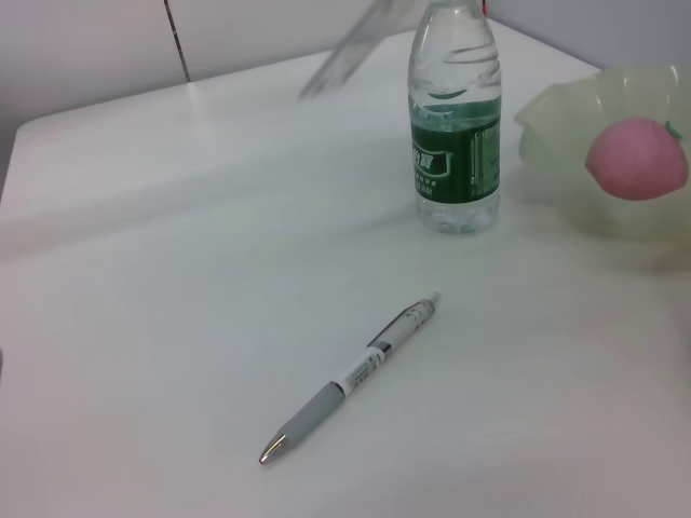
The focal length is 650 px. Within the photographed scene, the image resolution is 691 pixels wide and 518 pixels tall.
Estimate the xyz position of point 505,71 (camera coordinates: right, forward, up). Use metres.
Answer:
(0.167, 0.717, 0.206)

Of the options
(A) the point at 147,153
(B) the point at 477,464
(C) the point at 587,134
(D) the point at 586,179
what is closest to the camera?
(B) the point at 477,464

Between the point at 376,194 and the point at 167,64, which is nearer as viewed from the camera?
the point at 376,194

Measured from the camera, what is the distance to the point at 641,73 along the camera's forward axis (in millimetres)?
525

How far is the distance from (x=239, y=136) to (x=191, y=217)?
15.5 centimetres

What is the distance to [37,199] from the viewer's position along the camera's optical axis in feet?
1.974

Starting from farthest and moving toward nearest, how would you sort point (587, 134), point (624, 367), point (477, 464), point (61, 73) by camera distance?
1. point (61, 73)
2. point (587, 134)
3. point (624, 367)
4. point (477, 464)

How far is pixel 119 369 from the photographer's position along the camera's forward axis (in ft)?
1.301

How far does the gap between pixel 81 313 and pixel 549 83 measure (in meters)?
0.498

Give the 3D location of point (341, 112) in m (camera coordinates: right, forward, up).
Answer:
(-0.012, 0.684, 0.155)

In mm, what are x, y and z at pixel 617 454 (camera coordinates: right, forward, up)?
(122, 306, -90)

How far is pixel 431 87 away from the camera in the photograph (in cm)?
40.9

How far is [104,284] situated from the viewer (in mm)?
475

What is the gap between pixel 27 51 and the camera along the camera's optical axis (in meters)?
0.750

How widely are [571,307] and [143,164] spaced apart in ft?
1.415

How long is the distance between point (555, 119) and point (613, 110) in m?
0.057

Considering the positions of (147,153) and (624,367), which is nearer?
(624,367)

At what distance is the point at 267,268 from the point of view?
467 mm

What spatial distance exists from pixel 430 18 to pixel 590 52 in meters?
0.370

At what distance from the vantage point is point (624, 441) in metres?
0.311

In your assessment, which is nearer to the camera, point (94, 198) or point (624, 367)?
point (624, 367)

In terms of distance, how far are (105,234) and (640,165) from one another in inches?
15.88

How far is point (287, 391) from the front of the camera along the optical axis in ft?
1.199
